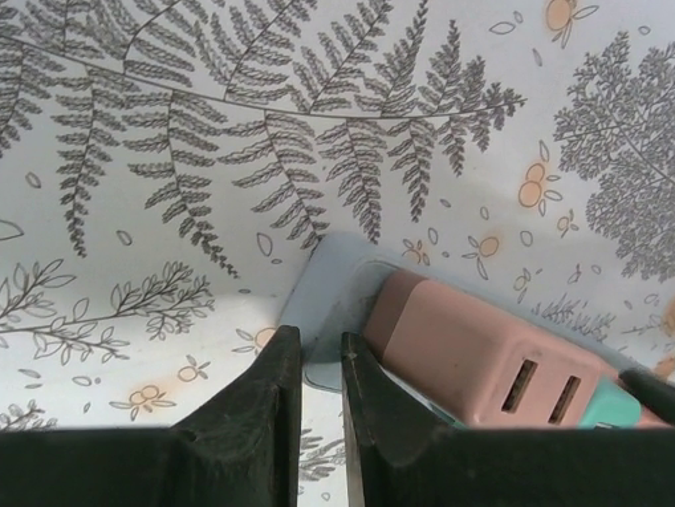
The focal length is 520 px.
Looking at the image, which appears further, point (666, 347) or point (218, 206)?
point (666, 347)

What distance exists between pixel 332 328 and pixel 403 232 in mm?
41

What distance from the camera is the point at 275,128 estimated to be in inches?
5.74

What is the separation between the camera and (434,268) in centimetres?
19.0

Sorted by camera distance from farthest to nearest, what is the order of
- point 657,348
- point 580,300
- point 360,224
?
point 657,348 > point 580,300 > point 360,224

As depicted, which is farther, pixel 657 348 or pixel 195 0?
pixel 657 348

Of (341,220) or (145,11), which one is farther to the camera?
(341,220)

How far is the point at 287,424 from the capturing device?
90 mm

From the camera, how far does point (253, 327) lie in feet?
0.548

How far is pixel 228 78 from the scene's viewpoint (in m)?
0.136

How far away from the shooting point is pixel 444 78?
0.535ft

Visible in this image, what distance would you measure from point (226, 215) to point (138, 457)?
12.1 centimetres

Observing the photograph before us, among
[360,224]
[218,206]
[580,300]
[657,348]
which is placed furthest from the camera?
[657,348]

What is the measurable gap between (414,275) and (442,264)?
50 millimetres

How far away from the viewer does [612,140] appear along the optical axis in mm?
203

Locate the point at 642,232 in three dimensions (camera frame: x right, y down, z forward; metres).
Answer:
(0.134, -0.009, 0.233)

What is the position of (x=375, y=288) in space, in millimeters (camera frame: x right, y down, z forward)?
(12, 11, 162)

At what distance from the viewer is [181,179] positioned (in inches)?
5.51

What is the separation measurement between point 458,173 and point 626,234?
100 millimetres

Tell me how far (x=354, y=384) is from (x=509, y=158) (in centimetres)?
11.9

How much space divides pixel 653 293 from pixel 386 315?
179 mm

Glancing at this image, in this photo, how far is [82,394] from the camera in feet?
0.494

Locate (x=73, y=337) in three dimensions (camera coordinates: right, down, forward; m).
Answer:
(-0.075, 0.024, 0.143)
